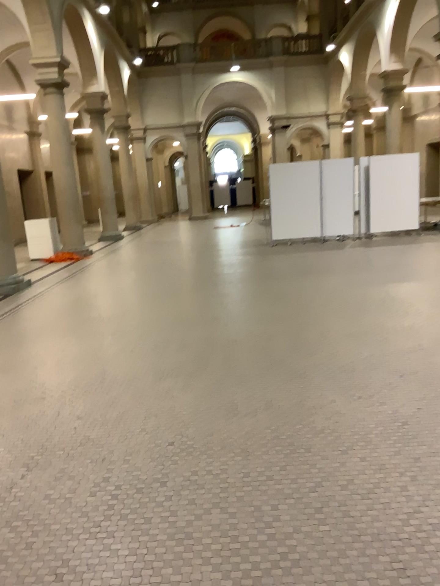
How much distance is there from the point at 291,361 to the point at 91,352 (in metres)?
1.90

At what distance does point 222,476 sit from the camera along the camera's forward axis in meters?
2.54

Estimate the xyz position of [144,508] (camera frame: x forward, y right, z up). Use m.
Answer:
(2.32, -0.36, -1.06)

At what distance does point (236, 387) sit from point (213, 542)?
1.60 m

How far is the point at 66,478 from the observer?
2.62 m

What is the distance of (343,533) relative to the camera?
6.79 ft

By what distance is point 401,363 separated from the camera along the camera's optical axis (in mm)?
3848

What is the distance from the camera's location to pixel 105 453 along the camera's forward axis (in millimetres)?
2836

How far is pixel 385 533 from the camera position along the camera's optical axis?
6.74 feet

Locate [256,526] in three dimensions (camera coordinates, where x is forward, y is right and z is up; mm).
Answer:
(2154, 166, -1060)

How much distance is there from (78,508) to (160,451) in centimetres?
59

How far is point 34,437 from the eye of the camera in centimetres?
310

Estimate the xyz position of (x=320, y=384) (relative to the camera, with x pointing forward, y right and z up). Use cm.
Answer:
(357, 75, -72)

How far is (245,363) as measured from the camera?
13.4 ft

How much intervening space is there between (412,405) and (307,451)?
0.89 metres

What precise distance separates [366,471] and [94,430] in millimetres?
1675

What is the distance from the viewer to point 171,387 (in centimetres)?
371
